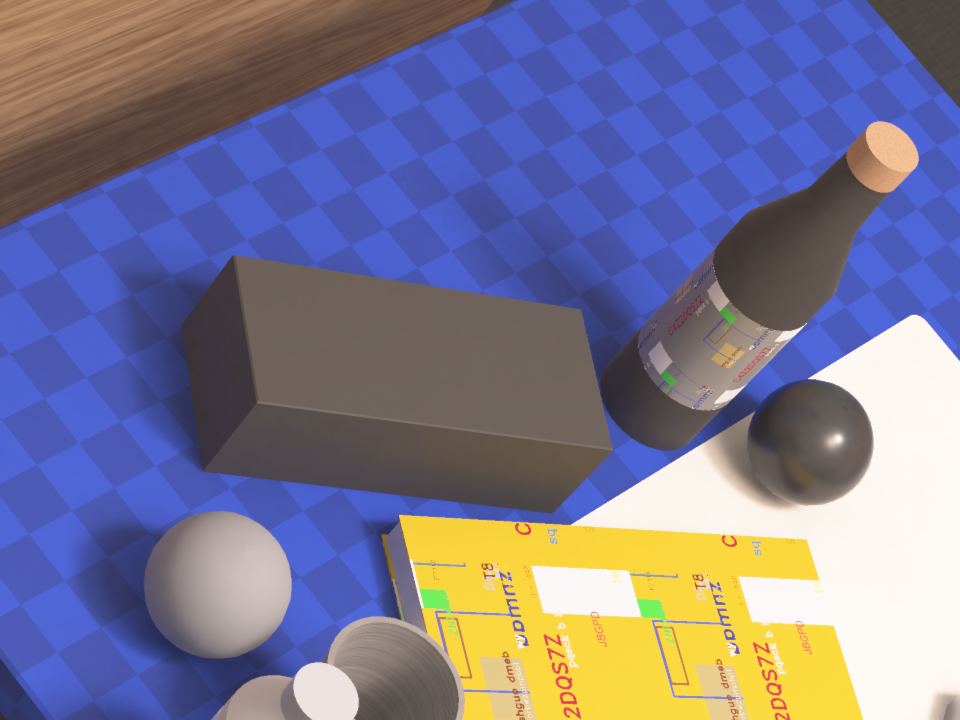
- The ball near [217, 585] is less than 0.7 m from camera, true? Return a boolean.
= False
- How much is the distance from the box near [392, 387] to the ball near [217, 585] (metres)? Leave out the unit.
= 0.16
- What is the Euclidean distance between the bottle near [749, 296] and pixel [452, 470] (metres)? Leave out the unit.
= 0.17
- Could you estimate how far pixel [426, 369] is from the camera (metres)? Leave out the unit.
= 1.54
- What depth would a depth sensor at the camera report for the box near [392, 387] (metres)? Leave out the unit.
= 1.53
